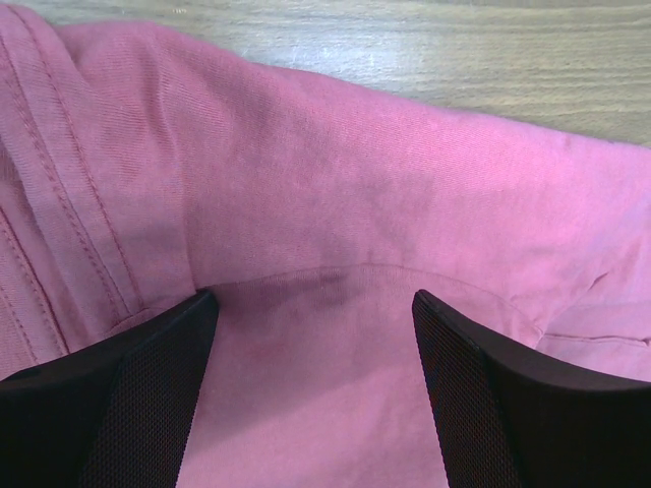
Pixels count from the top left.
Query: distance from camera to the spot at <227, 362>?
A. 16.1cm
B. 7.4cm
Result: A
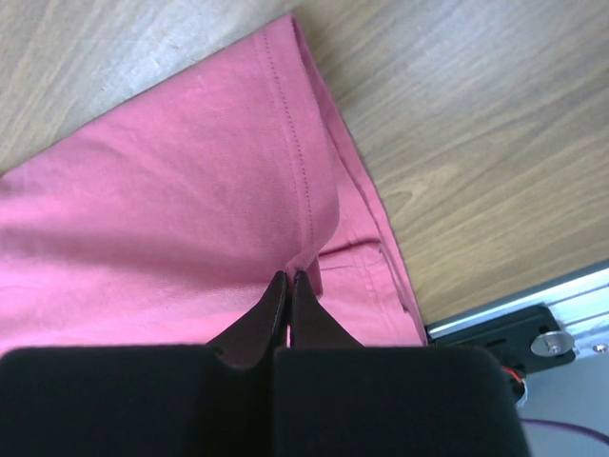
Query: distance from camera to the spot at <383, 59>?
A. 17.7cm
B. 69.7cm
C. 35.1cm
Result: A
